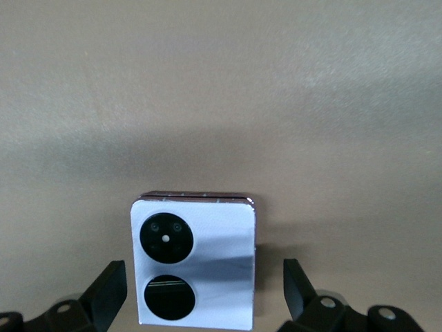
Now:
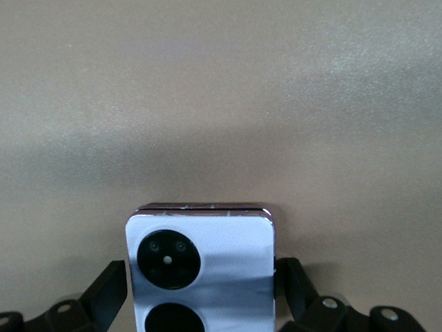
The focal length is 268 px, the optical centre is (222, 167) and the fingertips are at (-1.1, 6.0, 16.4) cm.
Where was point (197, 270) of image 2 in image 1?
[190, 247]
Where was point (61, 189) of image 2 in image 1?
[73, 177]
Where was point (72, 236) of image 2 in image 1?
[81, 218]
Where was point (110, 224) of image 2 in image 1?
[115, 208]
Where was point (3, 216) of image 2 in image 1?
[19, 199]
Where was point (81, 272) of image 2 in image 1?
[87, 250]
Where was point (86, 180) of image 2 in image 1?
[96, 169]
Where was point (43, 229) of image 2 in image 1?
[55, 212]
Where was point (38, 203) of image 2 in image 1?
[51, 188]
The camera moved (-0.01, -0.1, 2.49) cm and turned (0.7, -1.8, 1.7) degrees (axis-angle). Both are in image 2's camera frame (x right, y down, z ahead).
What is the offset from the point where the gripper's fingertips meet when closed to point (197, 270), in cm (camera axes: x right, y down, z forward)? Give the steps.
Match in image 1: (190, 247)
Lens distortion: small
Corrected for the turn = (190, 247) rotated by (-0.7, 1.8, -1.7) degrees = (201, 251)
Parallax in y = 251 - 270 = -19 px
Pixels from centre = 251 - 167 = 84 px
Depth = (focal length · move down - pixels from centre · move ahead) / parallax = (268 · (-0.1) - 84 · 2.49) / (-19) = (-26.8 - 209.16) / (-19) = -235.96 / (-19) = 12.4 cm
Right of the camera = (x - centre x) · depth / focal length = (197 - 222) · 12.4 / 268 = -1.2 cm
Down from the camera = (y - centre y) · depth / focal length = (270 - 167) · 12.4 / 268 = 4.8 cm
Offset = (right, down, depth) - fingertips = (-1.2, 4.8, 12.4) - (-1.1, 6.0, 16.4) = (-0.1, -1.2, -4.0) cm
If I closed now, would that point be between the fingertips? maybe
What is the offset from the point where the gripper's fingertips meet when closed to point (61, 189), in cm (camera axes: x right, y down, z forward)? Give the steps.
Match in image 1: (73, 177)
Lens distortion: small
Corrected for the turn = (73, 177) rotated by (-0.7, 1.8, -1.7) degrees = (84, 184)
Parallax in x = 84 - 61 = 23 px
Pixels from centre = 84 - 222 = -138 px
Depth = (focal length · move right - pixels from centre · move ahead) / parallax = (268 · (-0.01) - (-138) · 2.49) / 23 = (-2.68 - (-343.62)) / 23 = 340.94 / 23 = 14.8 cm
Right of the camera = (x - centre x) · depth / focal length = (61 - 222) · 14.8 / 268 = -8.9 cm
Down from the camera = (y - centre y) · depth / focal length = (189 - 167) · 14.8 / 268 = 1.2 cm
Offset = (right, down, depth) - fingertips = (-8.9, 1.2, 14.8) - (-1.1, 6.0, 16.4) = (-7.8, -4.8, -1.6) cm
If I closed now, would that point be between the fingertips? no
